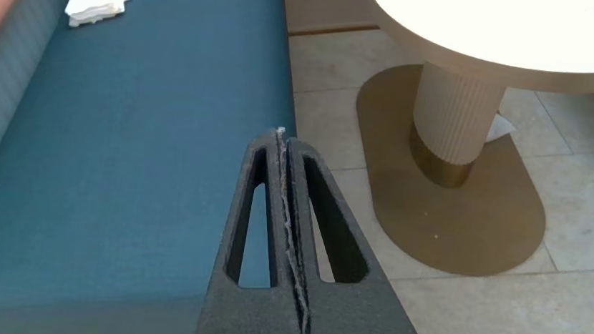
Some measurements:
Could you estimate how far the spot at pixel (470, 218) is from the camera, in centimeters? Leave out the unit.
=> 113.4
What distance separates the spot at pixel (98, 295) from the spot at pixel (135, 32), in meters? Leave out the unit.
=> 0.595
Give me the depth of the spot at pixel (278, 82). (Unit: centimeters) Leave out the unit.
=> 82.0
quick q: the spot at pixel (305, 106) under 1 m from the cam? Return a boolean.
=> False
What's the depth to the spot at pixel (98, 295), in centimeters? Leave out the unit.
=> 57.0
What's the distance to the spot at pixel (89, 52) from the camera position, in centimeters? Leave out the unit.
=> 90.9
